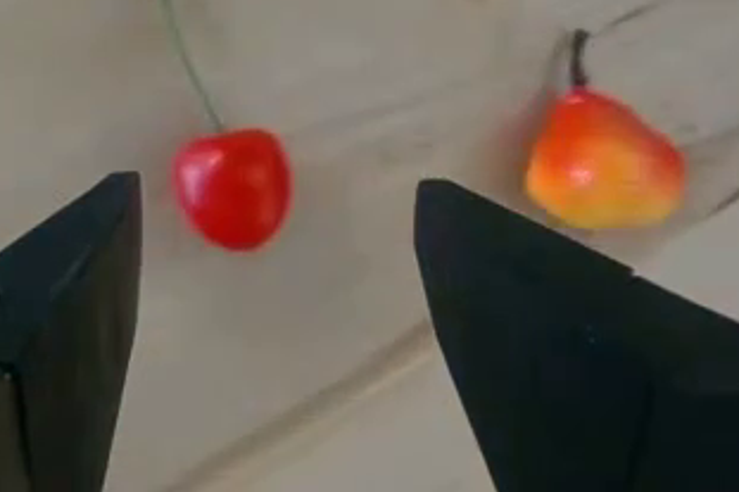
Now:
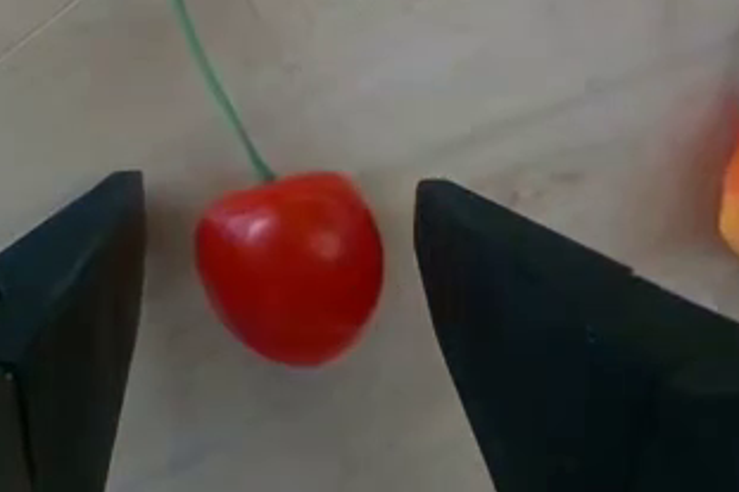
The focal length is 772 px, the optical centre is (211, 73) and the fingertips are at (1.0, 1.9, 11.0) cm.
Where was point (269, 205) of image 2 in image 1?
[220, 148]
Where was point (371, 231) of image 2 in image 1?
[286, 167]
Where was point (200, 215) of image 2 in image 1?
[174, 153]
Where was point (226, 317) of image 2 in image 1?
[188, 212]
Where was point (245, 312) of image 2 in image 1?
[200, 207]
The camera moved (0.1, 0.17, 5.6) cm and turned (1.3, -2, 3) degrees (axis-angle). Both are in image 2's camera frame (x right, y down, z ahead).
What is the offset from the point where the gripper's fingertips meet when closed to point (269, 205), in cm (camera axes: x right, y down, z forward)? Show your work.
Same point in image 1: (220, 148)
Lens distortion: small
Without the rotation = (220, 148) rotated by (-1.3, 2, -3) degrees = (251, 165)
Shift in y = 165 - 205 = -40 px
Pixels from centre = 165 - 73 = 92 px
Depth = (focal length * move down - pixels from centre * move ahead) / shift = (772 * 0.17 - 92 * 5.6) / (-40) = (131.24 - 515.2) / (-40) = -383.96 / (-40) = 9.6 cm
Right of the camera = (x - centre x) * depth / focal length = (269 - 211) * 9.6 / 772 = 0.7 cm
Down from the camera = (y - centre y) * depth / focal length = (205 - 73) * 9.6 / 772 = 1.6 cm
From the fingertips = (right, down, depth) - fingertips = (0.7, 1.6, 9.6) - (1.0, 1.9, 11.0) = (-0.3, -0.3, -1.4) cm
Would the fingertips close on that exact spot? yes
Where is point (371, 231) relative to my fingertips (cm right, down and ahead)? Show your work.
Same point in image 1: (286, 167)
Lens distortion: small
Without the rotation = (286, 167) rotated by (-1.3, 2, -3) degrees = (319, 180)
Shift in x = 319 - 371 = -52 px
Pixels from centre = 319 - 211 = 108 px
Depth = (focal length * move right - pixels from centre * move ahead) / shift = (772 * 0.1 - 108 * 5.6) / (-52) = (77.2 - 604.8) / (-52) = -527.6 / (-52) = 10.1 cm
Right of the camera = (x - centre x) * depth / focal length = (371 - 211) * 10.1 / 772 = 2.1 cm
Down from the camera = (y - centre y) * depth / focal length = (231 - 73) * 10.1 / 772 = 2.1 cm
From the fingertips = (right, down, depth) - fingertips = (2.1, 2.1, 10.1) - (1.0, 1.9, 11.0) = (1.1, 0.2, -0.9) cm
Would the fingertips close on that exact spot? yes
